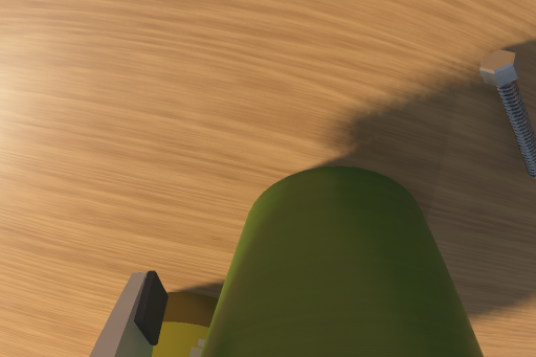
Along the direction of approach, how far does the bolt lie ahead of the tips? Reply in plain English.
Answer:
Around 1.1 in to go.
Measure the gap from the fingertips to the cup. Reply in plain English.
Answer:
Something like 1.3 in.
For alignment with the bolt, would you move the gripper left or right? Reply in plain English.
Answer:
That's right.
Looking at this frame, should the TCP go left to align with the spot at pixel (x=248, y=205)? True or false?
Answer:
true
